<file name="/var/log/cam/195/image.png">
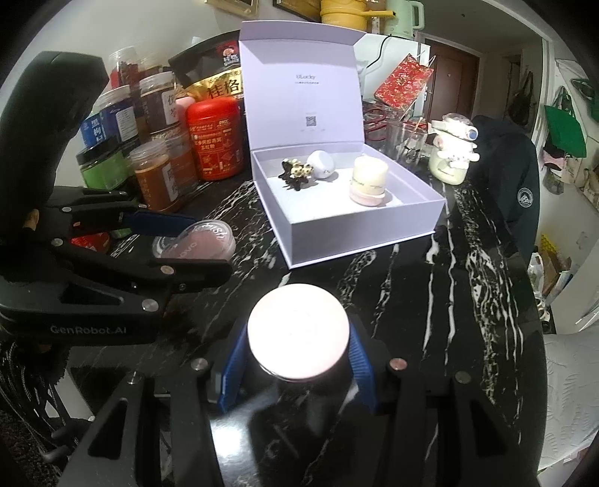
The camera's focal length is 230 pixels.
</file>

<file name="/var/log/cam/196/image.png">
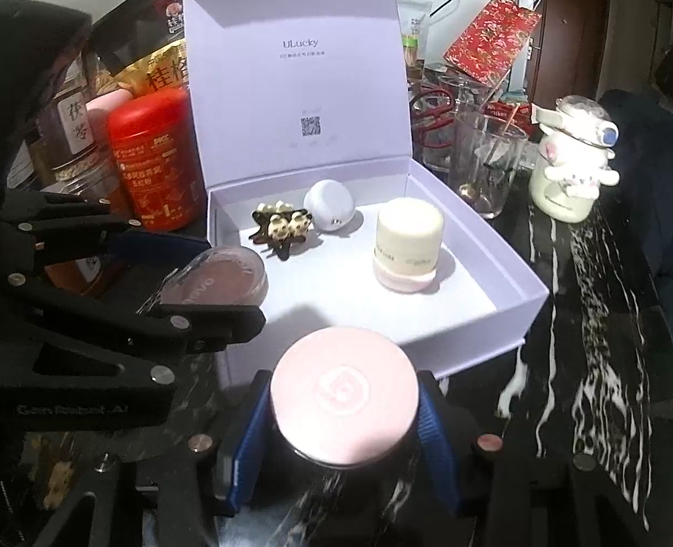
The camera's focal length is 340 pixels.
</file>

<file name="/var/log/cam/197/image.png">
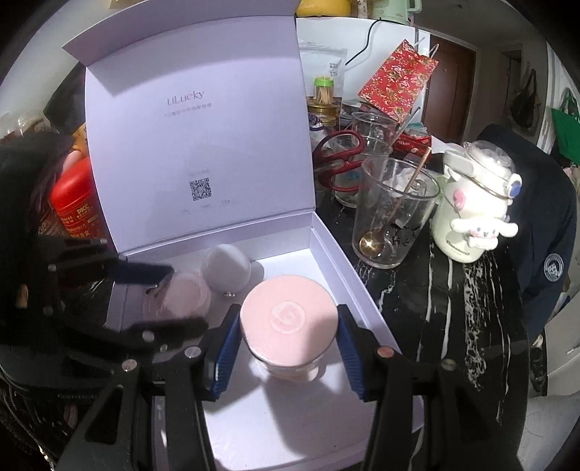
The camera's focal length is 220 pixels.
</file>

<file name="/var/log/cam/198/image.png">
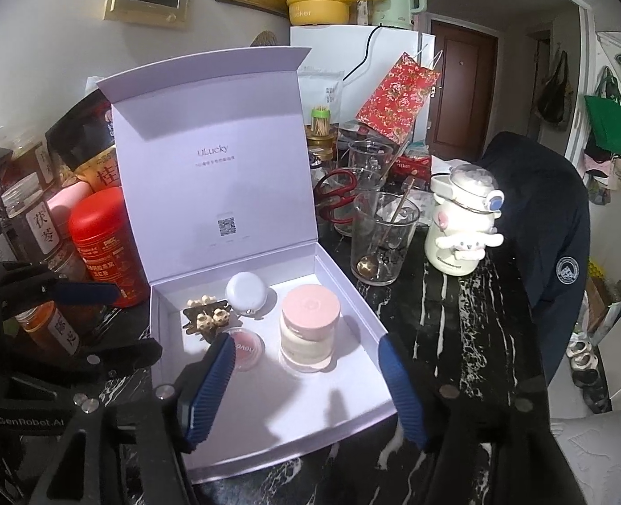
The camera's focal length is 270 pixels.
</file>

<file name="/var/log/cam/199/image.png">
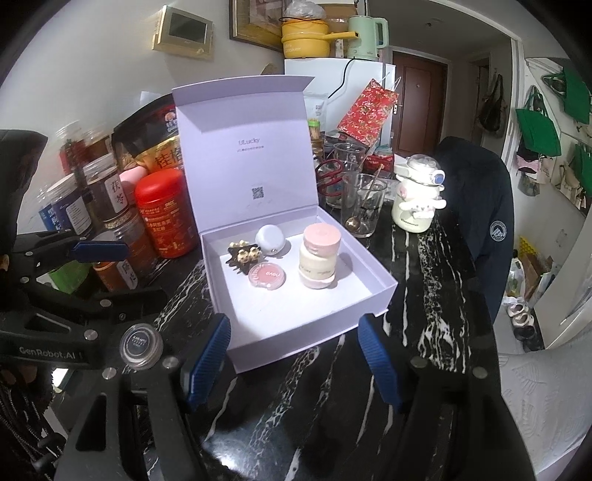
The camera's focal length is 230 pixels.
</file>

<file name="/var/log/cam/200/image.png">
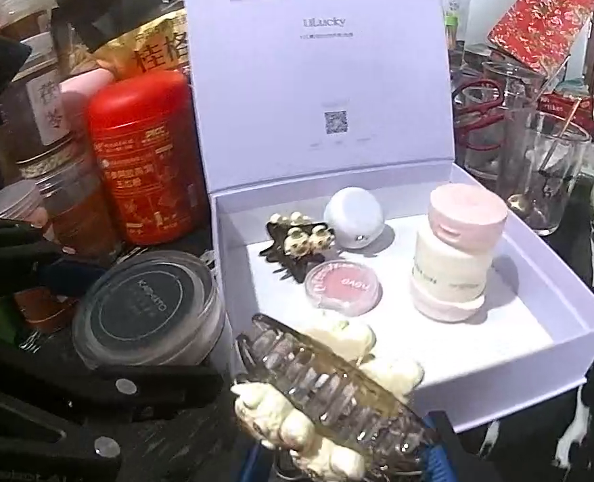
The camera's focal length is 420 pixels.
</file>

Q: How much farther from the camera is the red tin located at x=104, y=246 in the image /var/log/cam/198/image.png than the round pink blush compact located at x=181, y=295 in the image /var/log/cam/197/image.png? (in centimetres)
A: 11.6 cm
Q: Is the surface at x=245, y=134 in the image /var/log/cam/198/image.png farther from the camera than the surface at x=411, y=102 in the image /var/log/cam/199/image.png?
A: nope
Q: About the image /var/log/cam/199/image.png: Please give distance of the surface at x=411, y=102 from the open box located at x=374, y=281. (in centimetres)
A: 395.0 cm
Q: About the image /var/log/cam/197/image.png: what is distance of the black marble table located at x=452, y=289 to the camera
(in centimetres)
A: 22.4 cm
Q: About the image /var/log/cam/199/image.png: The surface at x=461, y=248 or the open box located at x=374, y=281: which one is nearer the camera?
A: the open box located at x=374, y=281
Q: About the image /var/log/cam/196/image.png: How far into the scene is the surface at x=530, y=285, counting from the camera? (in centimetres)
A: 22.0 cm
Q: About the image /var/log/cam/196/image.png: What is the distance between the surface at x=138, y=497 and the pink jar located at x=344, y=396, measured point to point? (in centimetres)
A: 7.0 cm
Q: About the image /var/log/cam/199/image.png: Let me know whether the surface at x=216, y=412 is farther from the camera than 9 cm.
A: yep
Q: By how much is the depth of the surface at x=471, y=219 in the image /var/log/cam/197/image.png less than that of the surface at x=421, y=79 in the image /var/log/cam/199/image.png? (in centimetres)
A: 218.8 cm
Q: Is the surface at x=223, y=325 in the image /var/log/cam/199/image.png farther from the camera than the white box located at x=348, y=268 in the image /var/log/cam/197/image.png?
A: nope
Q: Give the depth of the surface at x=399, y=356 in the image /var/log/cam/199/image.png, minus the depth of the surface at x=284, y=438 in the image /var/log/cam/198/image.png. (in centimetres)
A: -13.8 cm
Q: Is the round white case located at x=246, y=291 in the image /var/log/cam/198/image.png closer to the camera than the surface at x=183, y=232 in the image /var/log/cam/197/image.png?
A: nope
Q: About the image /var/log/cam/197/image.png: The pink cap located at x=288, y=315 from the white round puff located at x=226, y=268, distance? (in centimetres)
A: 11.5 cm
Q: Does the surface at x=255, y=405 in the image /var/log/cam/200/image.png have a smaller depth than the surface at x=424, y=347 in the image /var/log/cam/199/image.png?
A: yep
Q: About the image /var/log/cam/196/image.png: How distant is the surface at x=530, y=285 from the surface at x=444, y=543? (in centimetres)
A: 18.7 cm
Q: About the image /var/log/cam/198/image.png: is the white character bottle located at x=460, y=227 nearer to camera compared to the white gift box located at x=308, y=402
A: nope
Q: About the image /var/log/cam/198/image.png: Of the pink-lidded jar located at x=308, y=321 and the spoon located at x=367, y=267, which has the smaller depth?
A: the pink-lidded jar
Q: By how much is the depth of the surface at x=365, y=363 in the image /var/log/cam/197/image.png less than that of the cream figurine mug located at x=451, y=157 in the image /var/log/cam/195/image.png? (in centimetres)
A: 29.5 cm
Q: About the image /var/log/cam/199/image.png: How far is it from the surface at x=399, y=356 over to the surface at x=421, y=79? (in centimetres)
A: 420.2 cm
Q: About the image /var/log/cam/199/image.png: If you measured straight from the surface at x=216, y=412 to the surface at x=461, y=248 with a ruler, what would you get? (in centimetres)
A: 55.2 cm
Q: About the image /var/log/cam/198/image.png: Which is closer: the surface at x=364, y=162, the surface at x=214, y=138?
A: the surface at x=214, y=138
